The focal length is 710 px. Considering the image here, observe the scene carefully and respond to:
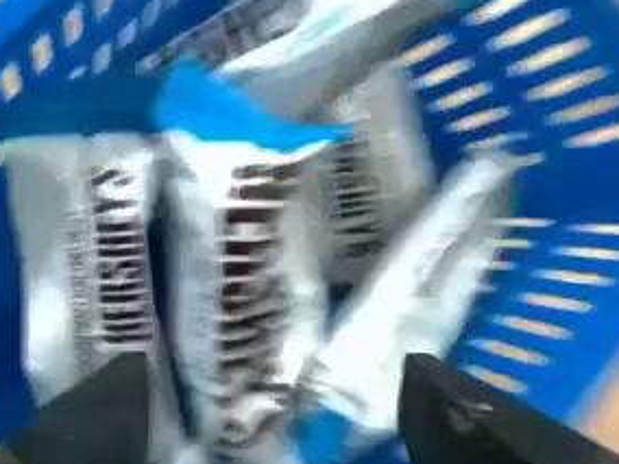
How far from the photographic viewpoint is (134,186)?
0.111 meters

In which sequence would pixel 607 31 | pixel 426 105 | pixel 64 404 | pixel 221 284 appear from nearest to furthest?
pixel 64 404
pixel 221 284
pixel 607 31
pixel 426 105

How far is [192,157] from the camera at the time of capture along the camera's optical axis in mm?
108

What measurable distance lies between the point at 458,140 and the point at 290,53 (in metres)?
0.054

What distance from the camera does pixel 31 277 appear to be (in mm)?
110

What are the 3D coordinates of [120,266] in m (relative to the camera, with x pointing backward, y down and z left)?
(-0.110, 0.006, 0.030)

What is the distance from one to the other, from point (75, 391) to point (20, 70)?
0.050 m

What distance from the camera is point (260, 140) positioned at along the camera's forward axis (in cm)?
11.0

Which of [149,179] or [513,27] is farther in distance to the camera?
[513,27]

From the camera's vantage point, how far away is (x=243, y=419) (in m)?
0.116

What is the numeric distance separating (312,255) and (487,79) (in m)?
0.057

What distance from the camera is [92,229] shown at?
0.110m

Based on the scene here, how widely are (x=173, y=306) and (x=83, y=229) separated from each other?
19 millimetres

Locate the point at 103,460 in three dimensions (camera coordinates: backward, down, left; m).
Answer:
(-0.072, 0.025, 0.022)

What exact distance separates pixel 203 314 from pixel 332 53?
1.97 inches

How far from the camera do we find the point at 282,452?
0.396 ft

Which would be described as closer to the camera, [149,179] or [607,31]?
[149,179]

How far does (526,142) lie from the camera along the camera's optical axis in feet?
0.510

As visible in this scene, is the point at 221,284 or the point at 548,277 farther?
the point at 548,277

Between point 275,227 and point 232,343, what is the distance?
2.0cm

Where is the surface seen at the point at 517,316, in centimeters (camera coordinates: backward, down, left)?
(-15.1, 1.8, -4.2)

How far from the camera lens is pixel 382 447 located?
0.446 feet

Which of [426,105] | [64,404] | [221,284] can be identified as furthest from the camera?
[426,105]
